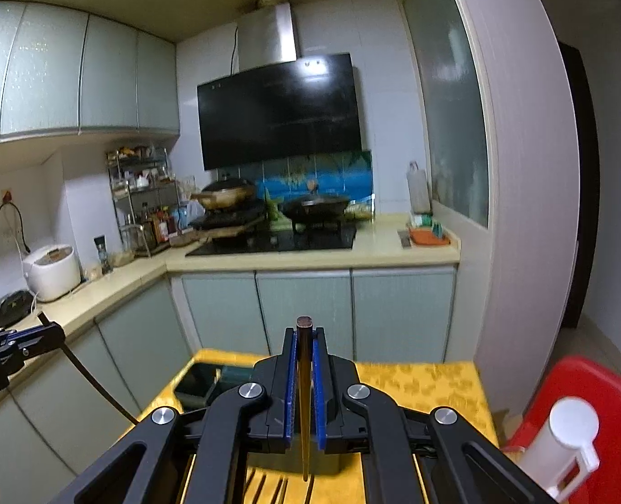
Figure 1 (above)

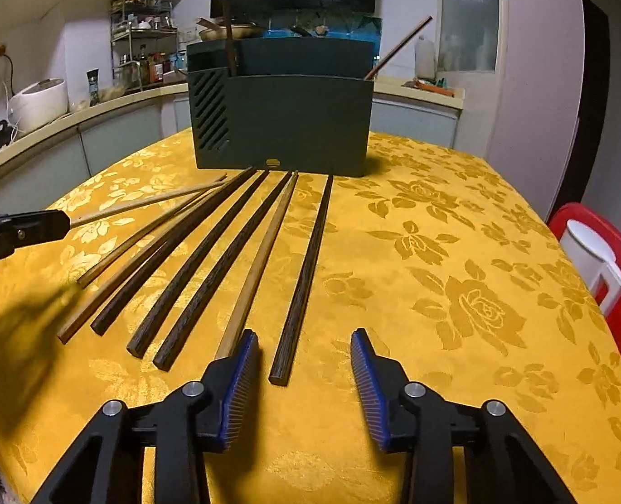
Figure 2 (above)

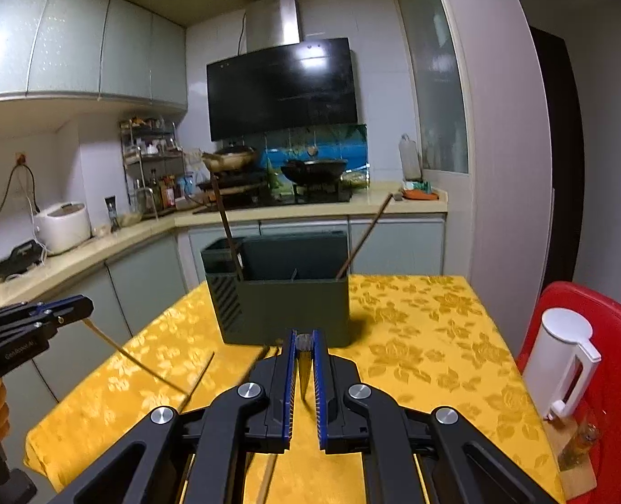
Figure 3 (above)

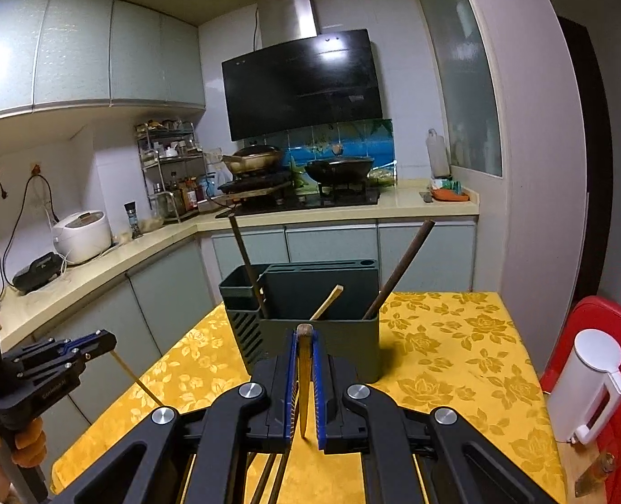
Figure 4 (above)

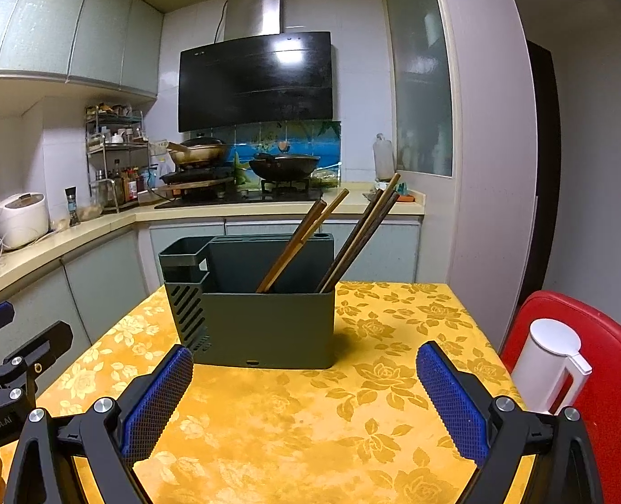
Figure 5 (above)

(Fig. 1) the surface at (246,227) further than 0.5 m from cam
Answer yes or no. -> yes
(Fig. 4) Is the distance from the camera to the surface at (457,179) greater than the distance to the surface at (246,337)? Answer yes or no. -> yes
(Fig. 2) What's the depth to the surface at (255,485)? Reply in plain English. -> The surface at (255,485) is at a depth of 0.07 m.
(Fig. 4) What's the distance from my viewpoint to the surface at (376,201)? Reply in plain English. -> The surface at (376,201) is at a depth of 1.11 m.
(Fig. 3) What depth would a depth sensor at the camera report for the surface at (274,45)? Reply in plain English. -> The distance from the camera to the surface at (274,45) is 1.29 m.
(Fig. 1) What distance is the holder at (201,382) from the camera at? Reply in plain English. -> The estimated depth of the holder at (201,382) from the camera is 0.36 m.
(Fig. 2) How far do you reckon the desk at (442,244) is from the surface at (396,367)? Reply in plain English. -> The straight-line distance between the desk at (442,244) and the surface at (396,367) is 0.15 m.
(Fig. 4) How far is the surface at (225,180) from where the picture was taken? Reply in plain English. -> The distance between the lens and the surface at (225,180) is 1.62 m.
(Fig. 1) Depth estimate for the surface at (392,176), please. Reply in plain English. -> The depth of the surface at (392,176) is 1.38 m.
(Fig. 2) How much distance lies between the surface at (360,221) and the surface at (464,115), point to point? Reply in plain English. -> The real-world distance between the surface at (360,221) and the surface at (464,115) is approximately 0.87 m.
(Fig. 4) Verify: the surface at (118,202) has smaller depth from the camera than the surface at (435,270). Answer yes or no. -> no
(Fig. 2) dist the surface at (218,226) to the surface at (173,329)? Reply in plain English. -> A straight line from the surface at (218,226) to the surface at (173,329) would be 0.10 m long.
